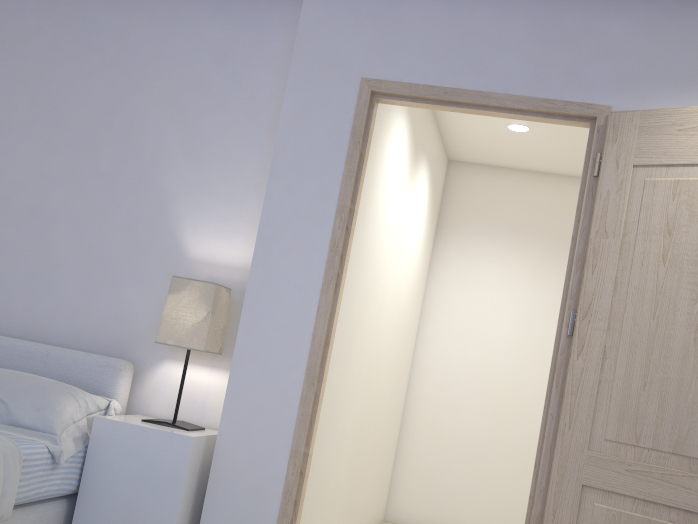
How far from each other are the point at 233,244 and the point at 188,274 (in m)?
0.23

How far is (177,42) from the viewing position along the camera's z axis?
3.95 meters

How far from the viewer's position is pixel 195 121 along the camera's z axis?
387 cm

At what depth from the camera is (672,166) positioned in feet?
9.79

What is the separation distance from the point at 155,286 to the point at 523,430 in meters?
2.99

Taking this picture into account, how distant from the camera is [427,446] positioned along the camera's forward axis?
5.90 meters

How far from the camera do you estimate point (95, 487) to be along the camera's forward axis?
129 inches

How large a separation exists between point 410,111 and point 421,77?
105cm

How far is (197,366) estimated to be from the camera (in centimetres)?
370

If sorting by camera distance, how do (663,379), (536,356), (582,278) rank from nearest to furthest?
(663,379)
(582,278)
(536,356)

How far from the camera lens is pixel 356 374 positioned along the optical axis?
13.6 feet

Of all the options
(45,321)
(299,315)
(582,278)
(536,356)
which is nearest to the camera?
(582,278)

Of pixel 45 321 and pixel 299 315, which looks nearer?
pixel 299 315

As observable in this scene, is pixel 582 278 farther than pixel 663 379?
Yes

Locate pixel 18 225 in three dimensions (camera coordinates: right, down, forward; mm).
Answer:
(-1477, -162, 3961)

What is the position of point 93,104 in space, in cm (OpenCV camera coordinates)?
(-114, -70, 398)

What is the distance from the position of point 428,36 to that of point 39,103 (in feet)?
5.99

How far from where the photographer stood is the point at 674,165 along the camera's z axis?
2.98 m

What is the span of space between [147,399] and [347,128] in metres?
1.41

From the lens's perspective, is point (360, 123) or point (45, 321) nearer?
point (360, 123)

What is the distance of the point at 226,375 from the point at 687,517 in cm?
185

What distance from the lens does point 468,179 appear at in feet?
20.1

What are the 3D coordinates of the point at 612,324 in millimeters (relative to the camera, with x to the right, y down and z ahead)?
(894, 212, 3000)
